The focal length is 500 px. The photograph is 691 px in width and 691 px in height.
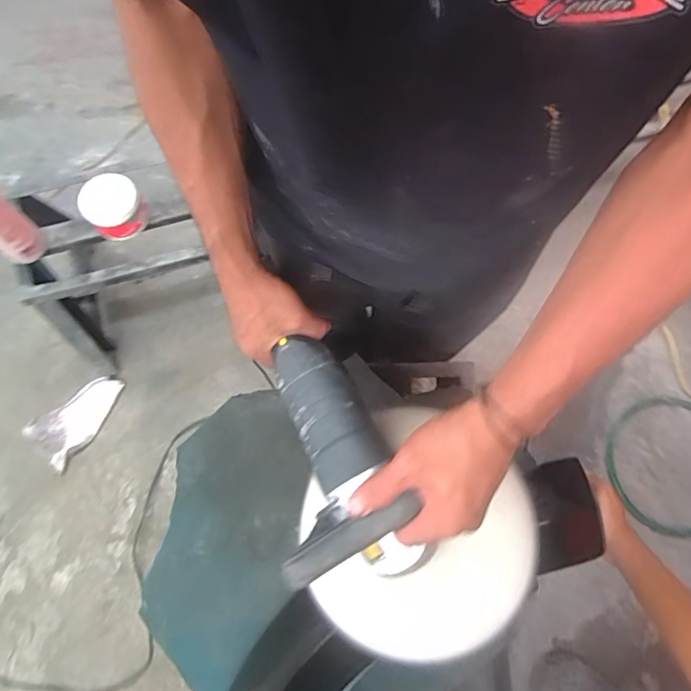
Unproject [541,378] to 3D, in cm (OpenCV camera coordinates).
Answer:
(13.3, 2.2, 33.8)

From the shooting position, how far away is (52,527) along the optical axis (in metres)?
1.10

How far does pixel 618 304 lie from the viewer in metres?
0.31

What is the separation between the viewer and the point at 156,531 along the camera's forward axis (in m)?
1.14

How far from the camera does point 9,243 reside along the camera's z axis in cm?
88.5

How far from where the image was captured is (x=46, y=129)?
1.35 meters

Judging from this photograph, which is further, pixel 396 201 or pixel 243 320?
pixel 243 320

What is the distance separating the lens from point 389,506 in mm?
387

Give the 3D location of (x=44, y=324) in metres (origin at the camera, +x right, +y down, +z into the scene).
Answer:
(-0.767, -0.054, 1.266)

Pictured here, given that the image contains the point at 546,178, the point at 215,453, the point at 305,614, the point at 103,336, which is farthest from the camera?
the point at 103,336

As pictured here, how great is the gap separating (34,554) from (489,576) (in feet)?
3.36

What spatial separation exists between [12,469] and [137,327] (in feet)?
1.40

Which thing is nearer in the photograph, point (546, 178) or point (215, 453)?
point (546, 178)

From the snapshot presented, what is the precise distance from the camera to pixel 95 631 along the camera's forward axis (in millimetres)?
1032

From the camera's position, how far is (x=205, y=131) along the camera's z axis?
0.41 meters

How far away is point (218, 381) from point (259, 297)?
2.687 ft

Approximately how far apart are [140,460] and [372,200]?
41.43 inches

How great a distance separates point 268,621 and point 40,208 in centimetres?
94.4

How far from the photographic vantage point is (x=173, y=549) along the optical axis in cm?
66.9

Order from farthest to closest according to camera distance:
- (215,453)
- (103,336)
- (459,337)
(103,336) > (459,337) > (215,453)

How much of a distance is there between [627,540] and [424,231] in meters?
0.56

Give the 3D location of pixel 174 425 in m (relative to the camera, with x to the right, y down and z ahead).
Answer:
(-0.421, 0.197, 1.223)
